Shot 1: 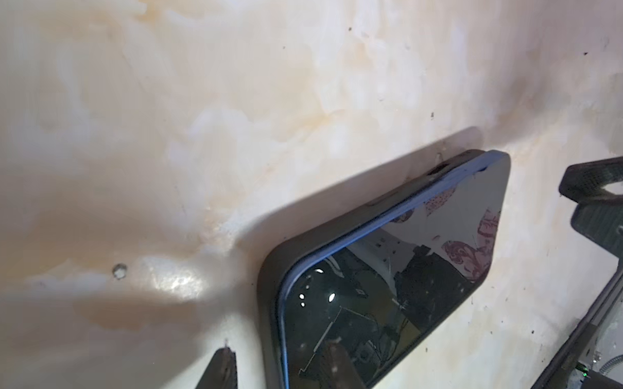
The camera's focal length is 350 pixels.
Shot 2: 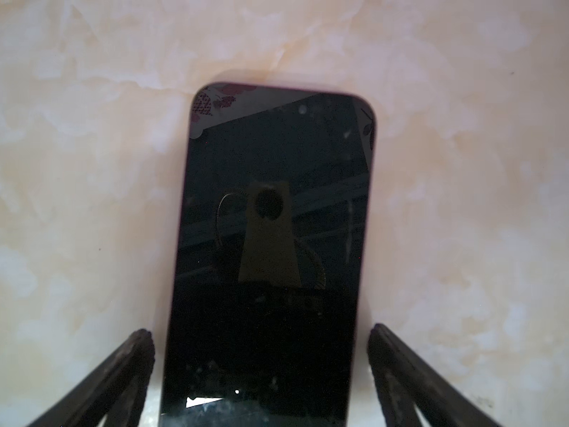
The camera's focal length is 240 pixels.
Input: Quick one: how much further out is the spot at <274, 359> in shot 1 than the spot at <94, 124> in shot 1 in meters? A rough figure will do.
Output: 0.04 m.
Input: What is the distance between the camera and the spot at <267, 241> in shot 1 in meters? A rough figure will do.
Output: 0.11 m.
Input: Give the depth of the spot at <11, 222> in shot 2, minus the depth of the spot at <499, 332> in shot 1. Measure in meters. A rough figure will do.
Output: -0.18 m.
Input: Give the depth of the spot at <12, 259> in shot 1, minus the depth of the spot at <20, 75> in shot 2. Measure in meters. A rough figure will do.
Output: -0.02 m.
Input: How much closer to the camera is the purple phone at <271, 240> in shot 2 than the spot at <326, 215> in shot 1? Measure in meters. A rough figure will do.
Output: 0.03 m.
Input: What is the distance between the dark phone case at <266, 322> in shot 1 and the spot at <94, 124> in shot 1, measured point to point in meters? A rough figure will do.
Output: 0.07 m.
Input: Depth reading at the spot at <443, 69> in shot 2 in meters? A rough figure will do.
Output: 0.10 m.
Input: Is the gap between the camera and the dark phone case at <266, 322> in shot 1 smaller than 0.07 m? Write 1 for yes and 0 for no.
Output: 0
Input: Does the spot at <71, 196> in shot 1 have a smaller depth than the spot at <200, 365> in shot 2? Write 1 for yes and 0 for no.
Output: 1
